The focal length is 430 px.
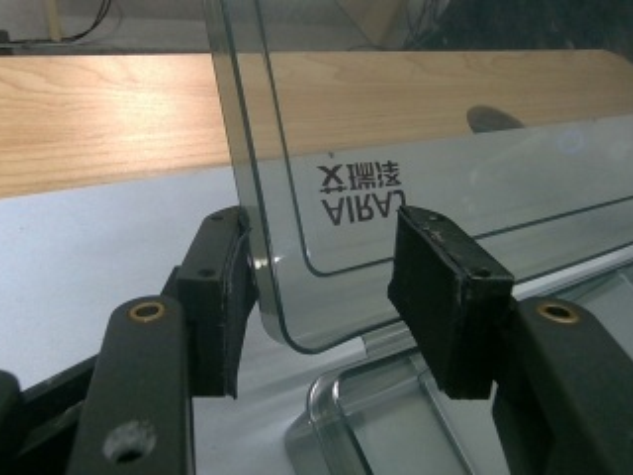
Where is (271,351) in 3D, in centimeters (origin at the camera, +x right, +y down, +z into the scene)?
(-1.3, 3.3, 12.4)

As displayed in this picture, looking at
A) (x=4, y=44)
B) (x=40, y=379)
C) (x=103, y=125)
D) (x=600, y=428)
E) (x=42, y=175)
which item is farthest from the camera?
(x=4, y=44)

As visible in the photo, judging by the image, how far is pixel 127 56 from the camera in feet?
0.690

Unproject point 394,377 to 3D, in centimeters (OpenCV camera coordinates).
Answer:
(2.3, 4.1, 13.0)

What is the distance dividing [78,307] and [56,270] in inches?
0.54

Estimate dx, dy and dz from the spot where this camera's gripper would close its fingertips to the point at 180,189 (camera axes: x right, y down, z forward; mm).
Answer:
(-47, -19, 35)

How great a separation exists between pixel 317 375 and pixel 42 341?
0.244 ft

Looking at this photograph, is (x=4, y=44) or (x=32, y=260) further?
(x=4, y=44)

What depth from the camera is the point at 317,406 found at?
118 millimetres

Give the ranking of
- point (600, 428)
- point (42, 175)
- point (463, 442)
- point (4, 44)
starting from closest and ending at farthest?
point (600, 428) < point (463, 442) < point (42, 175) < point (4, 44)

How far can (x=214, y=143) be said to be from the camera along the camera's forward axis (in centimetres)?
19.4

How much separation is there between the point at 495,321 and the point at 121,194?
4.64 inches

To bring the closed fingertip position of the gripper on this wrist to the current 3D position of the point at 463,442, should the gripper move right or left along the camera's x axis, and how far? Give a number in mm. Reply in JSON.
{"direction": "right", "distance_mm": 42}

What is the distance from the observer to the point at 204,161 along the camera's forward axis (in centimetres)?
18.6

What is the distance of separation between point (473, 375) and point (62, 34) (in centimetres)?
149.8

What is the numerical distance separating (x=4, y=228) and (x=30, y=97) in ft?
0.285

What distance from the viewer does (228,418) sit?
0.110 metres

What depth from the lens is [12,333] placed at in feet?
0.337

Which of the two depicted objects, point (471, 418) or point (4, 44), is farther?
point (4, 44)

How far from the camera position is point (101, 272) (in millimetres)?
120

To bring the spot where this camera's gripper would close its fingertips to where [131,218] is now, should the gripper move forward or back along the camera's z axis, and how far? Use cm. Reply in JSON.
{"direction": "forward", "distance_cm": 2.2}

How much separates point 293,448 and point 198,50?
4.764ft

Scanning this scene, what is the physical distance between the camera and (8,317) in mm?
105

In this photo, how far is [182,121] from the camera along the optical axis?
0.643ft

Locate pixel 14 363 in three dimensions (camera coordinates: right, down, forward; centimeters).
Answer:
(-7.5, 3.1, 10.0)

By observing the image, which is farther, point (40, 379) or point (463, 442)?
point (463, 442)

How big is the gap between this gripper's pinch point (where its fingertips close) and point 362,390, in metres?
0.046
